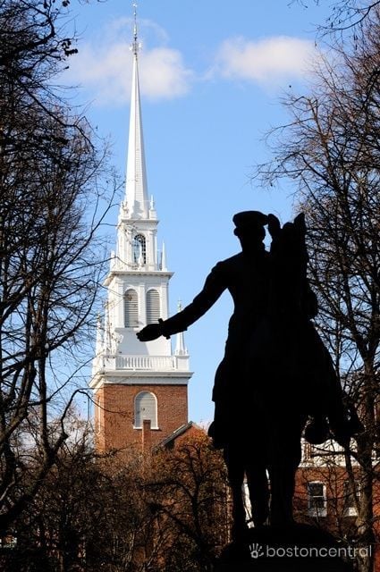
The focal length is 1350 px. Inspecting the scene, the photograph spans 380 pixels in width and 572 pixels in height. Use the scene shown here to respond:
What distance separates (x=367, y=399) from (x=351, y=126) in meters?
4.19

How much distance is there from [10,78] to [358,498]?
11.7 m

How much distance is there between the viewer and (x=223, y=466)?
1517 inches

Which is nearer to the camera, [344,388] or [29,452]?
[344,388]

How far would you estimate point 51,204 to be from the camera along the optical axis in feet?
72.8

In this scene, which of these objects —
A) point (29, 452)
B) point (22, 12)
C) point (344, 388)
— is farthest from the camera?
point (29, 452)

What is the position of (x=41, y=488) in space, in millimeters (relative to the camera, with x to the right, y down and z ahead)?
(-2935, 4005, 26609)

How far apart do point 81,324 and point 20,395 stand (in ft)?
5.37

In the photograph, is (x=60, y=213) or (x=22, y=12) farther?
(x=60, y=213)

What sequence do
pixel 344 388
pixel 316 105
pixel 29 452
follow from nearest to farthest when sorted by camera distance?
pixel 344 388, pixel 316 105, pixel 29 452

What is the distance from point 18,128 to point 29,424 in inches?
316

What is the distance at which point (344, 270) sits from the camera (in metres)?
20.3

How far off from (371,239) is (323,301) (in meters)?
3.20

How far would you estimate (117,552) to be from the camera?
120 feet

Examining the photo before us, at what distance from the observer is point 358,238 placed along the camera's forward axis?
20.2 metres

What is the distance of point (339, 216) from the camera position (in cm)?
2162

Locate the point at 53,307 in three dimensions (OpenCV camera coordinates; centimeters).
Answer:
(-241, 39, 2369)

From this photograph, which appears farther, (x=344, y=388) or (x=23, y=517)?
(x=23, y=517)

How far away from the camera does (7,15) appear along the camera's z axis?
1524 cm

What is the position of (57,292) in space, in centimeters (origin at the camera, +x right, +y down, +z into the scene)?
(-228, 12, 2323)

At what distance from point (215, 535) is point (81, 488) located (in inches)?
337

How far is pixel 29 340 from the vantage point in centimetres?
2423

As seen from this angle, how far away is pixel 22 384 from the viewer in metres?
23.4
